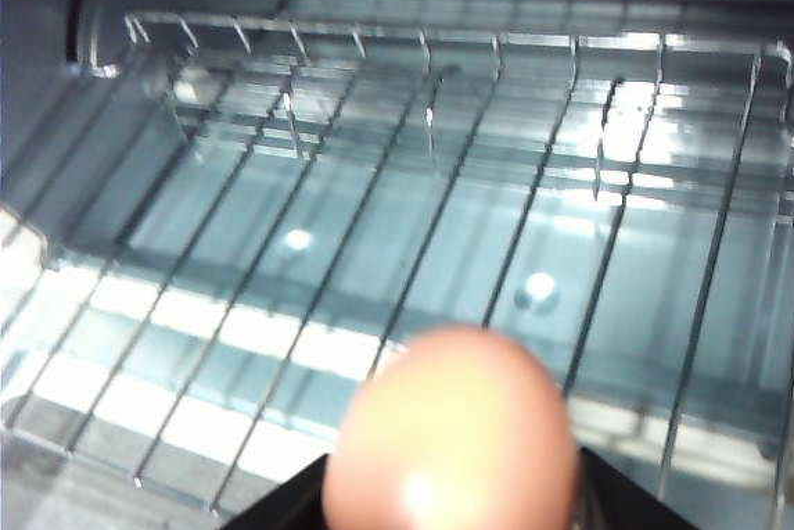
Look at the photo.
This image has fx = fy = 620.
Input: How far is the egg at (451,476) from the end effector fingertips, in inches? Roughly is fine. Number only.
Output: 1
